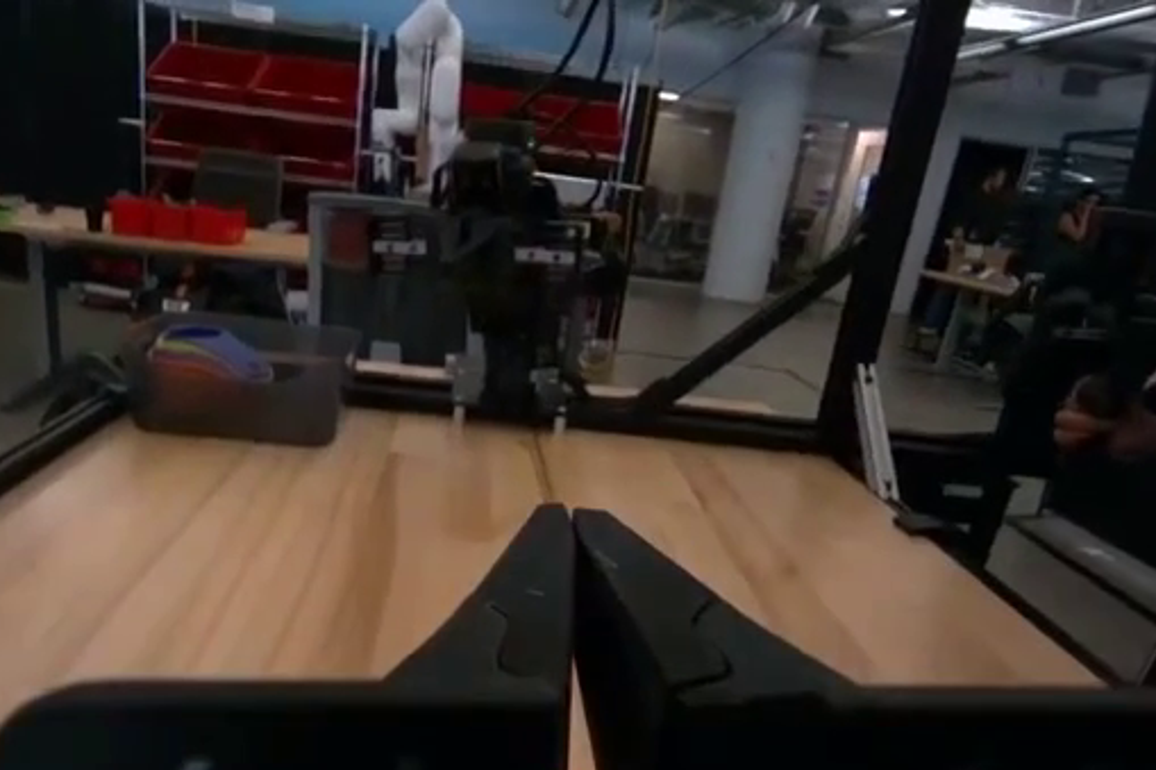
Check whether the width of the basket at column 237, row 389 is under 9 cm. Answer: no
how far the cups at column 210, row 353 from the basket at column 237, row 389
In cm, please. Leave out the unit. Answer: 3.9
